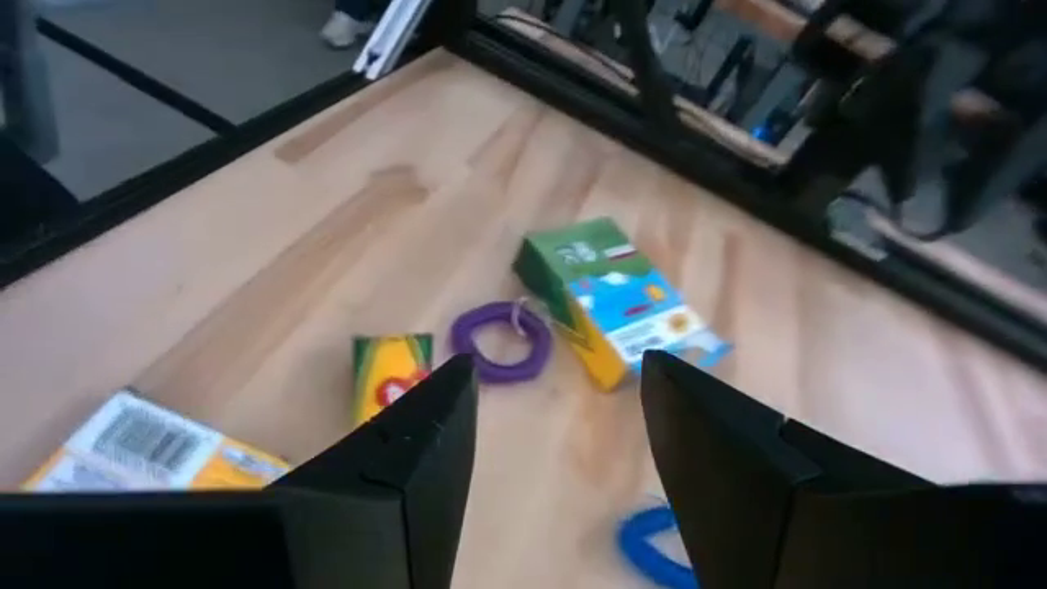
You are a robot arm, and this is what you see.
**Question:** If you cut the photo vertically between the yellow Crayola pack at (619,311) and the barcode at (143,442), would the barcode be on the left-hand piece?
**Answer:** Yes

**Question:** Suppose a radar at the camera lens pinged once. Would the echo off the barcode arrive before the echo off the yellow Crayola pack?
**Answer:** Yes

**Question:** Shifting the yellow Crayola pack which way, right or left in the camera view, would widen the horizontal gap between it and the barcode?
**Answer:** Right

**Question:** If this image were a map with north pointing down, which of the barcode or the yellow Crayola pack would lie further north?
**Answer:** The barcode

**Question:** Of the yellow Crayola pack and the barcode, is the yellow Crayola pack the one that isn't nearer the camera?
**Answer:** Yes

